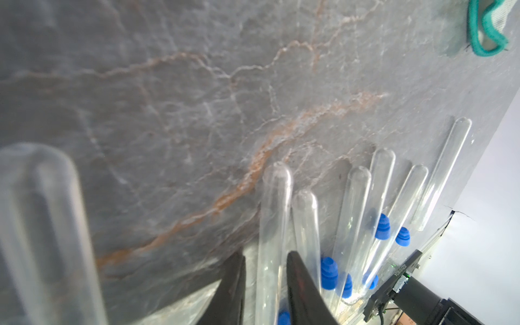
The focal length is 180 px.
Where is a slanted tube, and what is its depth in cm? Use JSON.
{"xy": [277, 192], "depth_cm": 8.9}
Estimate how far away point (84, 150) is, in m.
0.05
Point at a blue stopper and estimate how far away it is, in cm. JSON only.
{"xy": [329, 266], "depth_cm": 13.5}
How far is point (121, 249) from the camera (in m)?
0.06
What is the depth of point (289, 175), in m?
0.09
